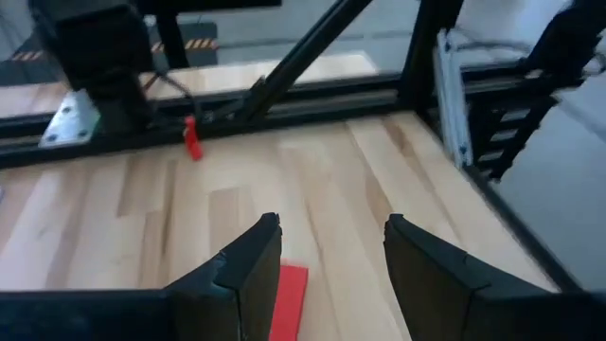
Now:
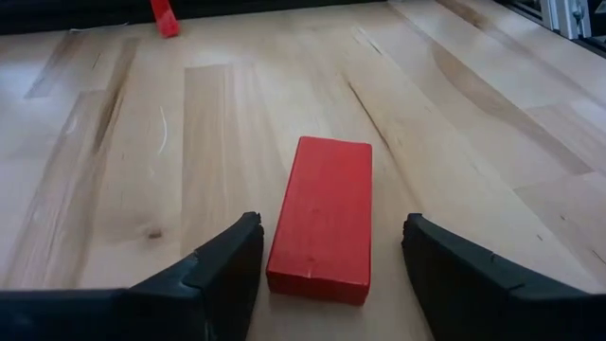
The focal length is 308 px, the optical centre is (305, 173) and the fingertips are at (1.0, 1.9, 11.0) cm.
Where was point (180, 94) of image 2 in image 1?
[206, 215]
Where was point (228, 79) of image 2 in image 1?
[235, 200]
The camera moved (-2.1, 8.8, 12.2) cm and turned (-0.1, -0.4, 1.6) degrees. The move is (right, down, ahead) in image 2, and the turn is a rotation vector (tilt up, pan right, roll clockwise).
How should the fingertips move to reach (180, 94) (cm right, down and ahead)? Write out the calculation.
Match in image 1: (206, 215)
Lens distortion: small
Corrected for the turn = (206, 215) rotated by (0.1, 0.4, -1.6) degrees = (210, 217)
Shift in y = 217 - 94 = 123 px
Pixels from centre = 217 - 173 = 44 px
Depth = (focal length * move down - pixels from centre * move ahead) / shift = (308 * 8.8 - 44 * 12.2) / 123 = (2710.4 - 536.8) / 123 = 2173.6 / 123 = 17.7 cm
Right of the camera = (x - centre x) * depth / focal length = (180 - 305) * 17.7 / 308 = -7.2 cm
Down from the camera = (y - centre y) * depth / focal length = (94 - 173) * 17.7 / 308 = -4.5 cm
Offset = (right, down, depth) - fingertips = (-7.2, -4.5, 17.7) - (1.0, 1.9, 11.0) = (-8.2, -6.4, 6.7) cm
Between the fingers? no
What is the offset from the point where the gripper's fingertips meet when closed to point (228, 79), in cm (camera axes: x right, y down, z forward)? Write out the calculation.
Match in image 1: (235, 200)
Lens distortion: small
Corrected for the turn = (235, 200) rotated by (0.1, 0.4, -1.6) degrees = (238, 201)
Shift in y = 201 - 79 = 122 px
Pixels from centre = 201 - 173 = 28 px
Depth = (focal length * move down - pixels from centre * move ahead) / shift = (308 * 8.8 - 28 * 12.2) / 122 = (2710.4 - 341.6) / 122 = 2368.8 / 122 = 19.4 cm
Right of the camera = (x - centre x) * depth / focal length = (228 - 305) * 19.4 / 308 = -4.8 cm
Down from the camera = (y - centre y) * depth / focal length = (79 - 173) * 19.4 / 308 = -5.9 cm
Offset = (right, down, depth) - fingertips = (-4.8, -5.9, 19.4) - (1.0, 1.9, 11.0) = (-5.8, -7.8, 8.4) cm
Between the fingers? no
